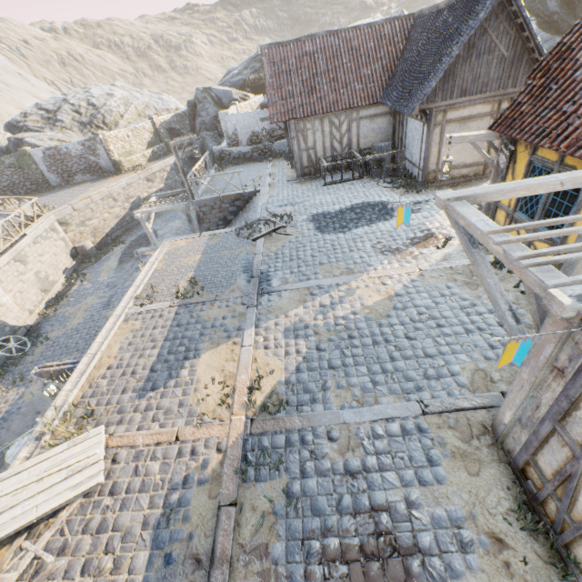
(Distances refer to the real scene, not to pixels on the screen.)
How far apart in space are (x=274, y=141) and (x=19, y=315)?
18279mm

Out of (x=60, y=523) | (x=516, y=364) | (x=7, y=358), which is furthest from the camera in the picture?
(x=7, y=358)

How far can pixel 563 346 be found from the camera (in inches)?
121

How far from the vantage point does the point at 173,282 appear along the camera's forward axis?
997cm

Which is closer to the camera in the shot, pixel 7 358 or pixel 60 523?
pixel 60 523

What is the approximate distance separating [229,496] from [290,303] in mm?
4618

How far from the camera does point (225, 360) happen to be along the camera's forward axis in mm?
6812

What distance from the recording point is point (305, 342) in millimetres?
6855

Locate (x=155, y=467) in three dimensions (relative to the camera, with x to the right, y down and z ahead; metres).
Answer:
(-2.39, 3.13, 5.14)

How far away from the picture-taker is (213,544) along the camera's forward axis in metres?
4.12

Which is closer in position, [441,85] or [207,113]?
[441,85]

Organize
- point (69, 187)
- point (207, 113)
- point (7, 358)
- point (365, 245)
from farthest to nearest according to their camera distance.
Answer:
point (207, 113)
point (69, 187)
point (7, 358)
point (365, 245)

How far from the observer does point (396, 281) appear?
316 inches

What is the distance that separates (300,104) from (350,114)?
2.52m

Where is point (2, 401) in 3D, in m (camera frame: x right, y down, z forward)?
(-11.28, 4.32, 11.37)

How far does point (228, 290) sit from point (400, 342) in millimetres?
5221

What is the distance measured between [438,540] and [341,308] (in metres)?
4.71

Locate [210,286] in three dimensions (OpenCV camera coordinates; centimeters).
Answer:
(-259, -13, 938)

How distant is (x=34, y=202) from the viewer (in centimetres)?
1767

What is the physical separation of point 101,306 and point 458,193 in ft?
55.2

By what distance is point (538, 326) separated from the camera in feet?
11.2

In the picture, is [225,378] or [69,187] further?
[69,187]

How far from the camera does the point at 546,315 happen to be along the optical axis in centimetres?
340
